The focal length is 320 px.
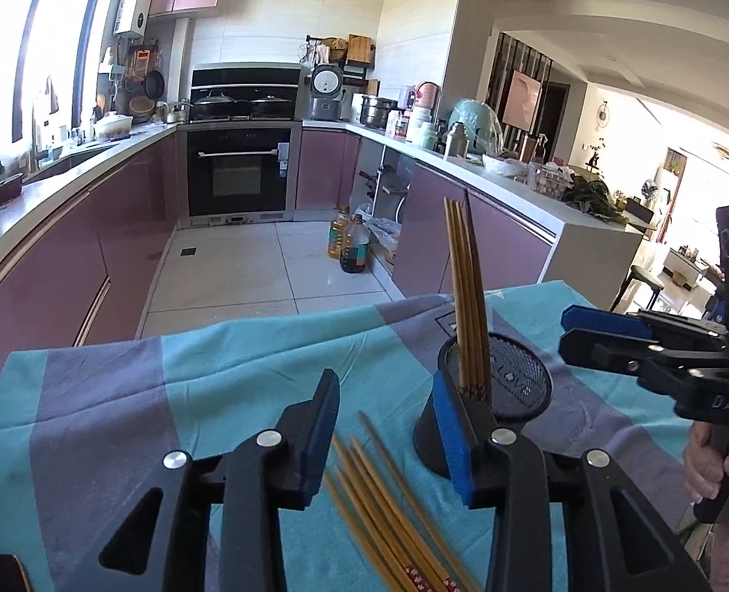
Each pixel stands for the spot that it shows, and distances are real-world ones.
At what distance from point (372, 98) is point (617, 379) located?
1897 mm

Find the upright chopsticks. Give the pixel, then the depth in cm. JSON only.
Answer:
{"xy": [466, 308], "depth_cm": 17.8}

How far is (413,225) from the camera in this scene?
1.29m

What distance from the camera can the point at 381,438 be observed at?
0.25 metres

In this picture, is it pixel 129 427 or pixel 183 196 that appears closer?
pixel 129 427

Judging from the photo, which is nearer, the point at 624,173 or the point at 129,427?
the point at 129,427

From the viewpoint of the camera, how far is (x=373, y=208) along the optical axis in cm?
168.2

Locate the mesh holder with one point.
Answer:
[518,386]

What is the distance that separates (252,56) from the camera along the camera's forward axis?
5.921ft

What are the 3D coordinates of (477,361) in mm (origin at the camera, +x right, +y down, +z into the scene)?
(65, 38, 175)

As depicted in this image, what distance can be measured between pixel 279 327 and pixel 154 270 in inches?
60.54

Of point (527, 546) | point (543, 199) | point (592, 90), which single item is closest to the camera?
point (527, 546)

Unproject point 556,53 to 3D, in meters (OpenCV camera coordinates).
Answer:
(2.036, -2.666, 2.272)

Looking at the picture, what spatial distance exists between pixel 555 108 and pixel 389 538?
419.8cm

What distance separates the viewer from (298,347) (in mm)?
308

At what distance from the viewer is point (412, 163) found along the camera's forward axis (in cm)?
131.3

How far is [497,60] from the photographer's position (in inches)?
92.17

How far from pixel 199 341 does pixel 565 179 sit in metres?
1.01

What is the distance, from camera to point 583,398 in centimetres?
29.3
